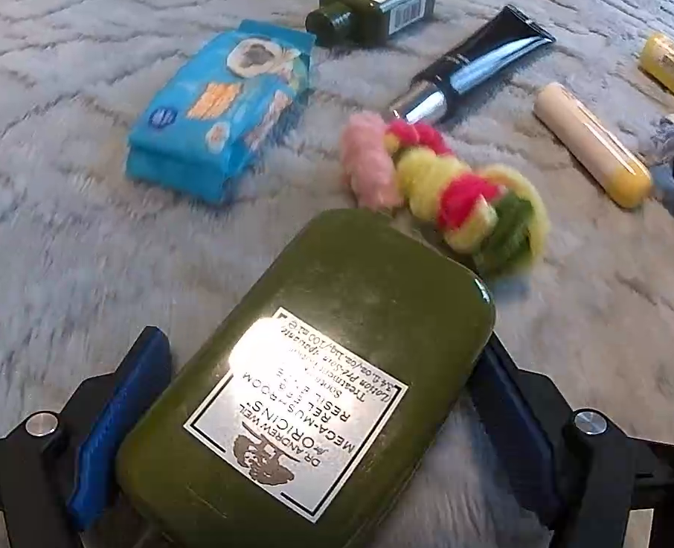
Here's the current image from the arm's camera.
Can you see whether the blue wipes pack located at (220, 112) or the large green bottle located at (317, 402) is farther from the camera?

the blue wipes pack

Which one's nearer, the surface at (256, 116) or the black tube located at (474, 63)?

the surface at (256, 116)

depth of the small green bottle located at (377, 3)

7.7 inches

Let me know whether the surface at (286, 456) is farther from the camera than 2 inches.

yep

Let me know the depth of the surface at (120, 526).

3.5 inches

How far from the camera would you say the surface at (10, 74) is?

6.8 inches

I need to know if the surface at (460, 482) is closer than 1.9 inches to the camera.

nope

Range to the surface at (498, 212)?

4.9 inches

